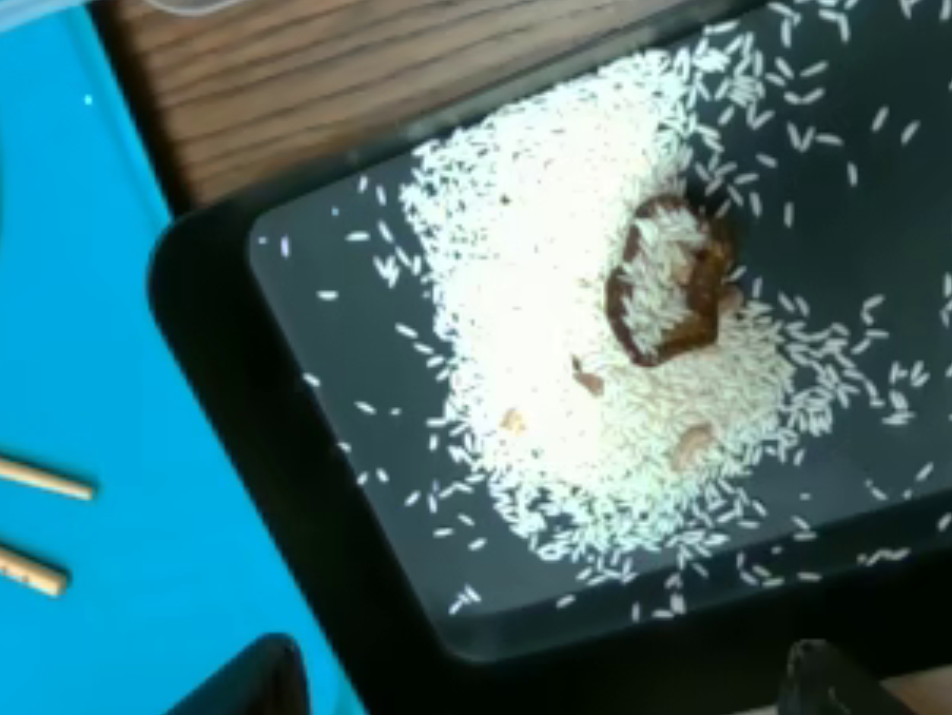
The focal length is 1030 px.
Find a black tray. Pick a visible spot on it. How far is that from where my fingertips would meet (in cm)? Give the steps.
Where the fingertips would meet: at (536, 696), depth ≈ 9.5 cm
Black tray: at (529, 675), depth ≈ 33.5 cm
Ahead = object depth - fingertip depth = 33.5 - 9.5 = 24.0 cm
Right of the fingertips ≈ -0.3 cm
Down from the fingertips ≈ 8.2 cm
Straight-line distance = √(ahead² + right² + down²) = √(24.0² + (-0.3)² + 8.2²) = 25.4 cm
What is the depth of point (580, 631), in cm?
33.4
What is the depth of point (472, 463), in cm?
31.9
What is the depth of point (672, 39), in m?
0.27
